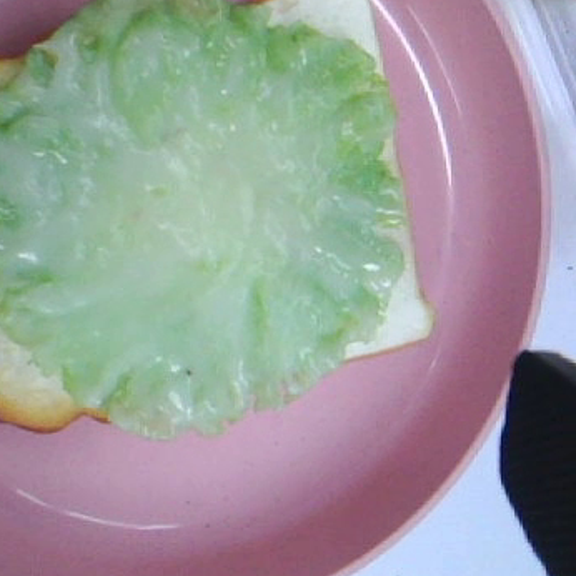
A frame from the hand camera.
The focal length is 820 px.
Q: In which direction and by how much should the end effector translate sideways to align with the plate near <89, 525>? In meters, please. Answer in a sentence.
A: Compared with the fingertips, the plate near <89, 525> sits off to the side by 0.022 m to the left.
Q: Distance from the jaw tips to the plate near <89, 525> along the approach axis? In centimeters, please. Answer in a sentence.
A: The gripper's remaining advance to be level with the plate near <89, 525> is 8.0 cm.
